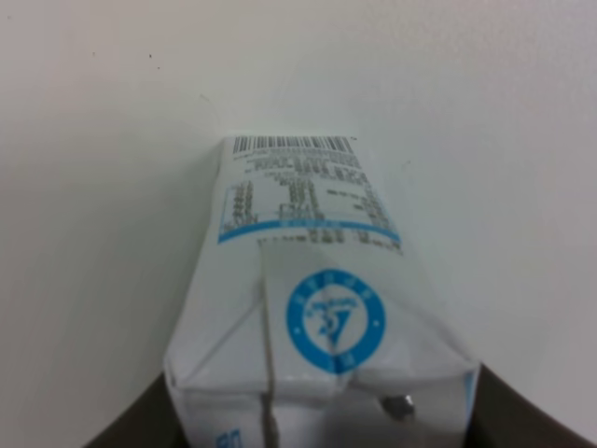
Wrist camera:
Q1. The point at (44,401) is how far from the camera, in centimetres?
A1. approx. 10.3 centimetres

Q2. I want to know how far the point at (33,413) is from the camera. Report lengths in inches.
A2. approx. 3.9 inches

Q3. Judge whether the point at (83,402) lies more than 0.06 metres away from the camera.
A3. yep

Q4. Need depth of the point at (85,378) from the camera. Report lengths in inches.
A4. approx. 4.3 inches

